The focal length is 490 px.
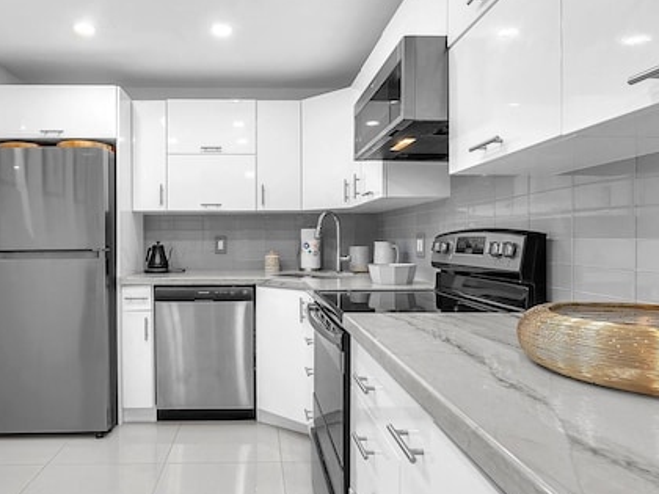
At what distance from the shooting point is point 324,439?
1.85m

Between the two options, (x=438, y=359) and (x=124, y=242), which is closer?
(x=438, y=359)

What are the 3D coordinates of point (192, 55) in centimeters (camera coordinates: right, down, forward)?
(-88, -121, 304)

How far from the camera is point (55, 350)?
275 centimetres

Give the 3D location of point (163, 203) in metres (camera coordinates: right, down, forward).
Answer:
(-1.17, -0.31, 3.32)

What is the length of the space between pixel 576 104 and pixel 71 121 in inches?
115

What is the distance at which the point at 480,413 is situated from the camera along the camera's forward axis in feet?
2.16

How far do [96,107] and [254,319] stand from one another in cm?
169

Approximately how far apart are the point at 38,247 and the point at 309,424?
188 centimetres

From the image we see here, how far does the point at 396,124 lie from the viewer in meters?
1.75

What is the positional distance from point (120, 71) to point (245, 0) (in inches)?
53.0

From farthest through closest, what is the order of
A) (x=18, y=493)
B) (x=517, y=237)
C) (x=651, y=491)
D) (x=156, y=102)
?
(x=156, y=102) > (x=18, y=493) > (x=517, y=237) > (x=651, y=491)

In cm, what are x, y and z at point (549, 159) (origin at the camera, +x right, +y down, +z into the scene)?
(57, -23, 137)

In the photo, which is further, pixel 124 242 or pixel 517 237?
pixel 124 242

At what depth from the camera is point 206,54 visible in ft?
9.92

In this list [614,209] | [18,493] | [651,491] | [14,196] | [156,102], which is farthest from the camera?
[156,102]

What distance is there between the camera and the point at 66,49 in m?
2.86

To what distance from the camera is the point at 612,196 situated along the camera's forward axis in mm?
1414

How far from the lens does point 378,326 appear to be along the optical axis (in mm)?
1324

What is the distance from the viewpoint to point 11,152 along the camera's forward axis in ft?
8.77

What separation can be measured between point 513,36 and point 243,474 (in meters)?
2.14

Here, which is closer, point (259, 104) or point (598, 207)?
point (598, 207)

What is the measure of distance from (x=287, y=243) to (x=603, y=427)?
3253 mm
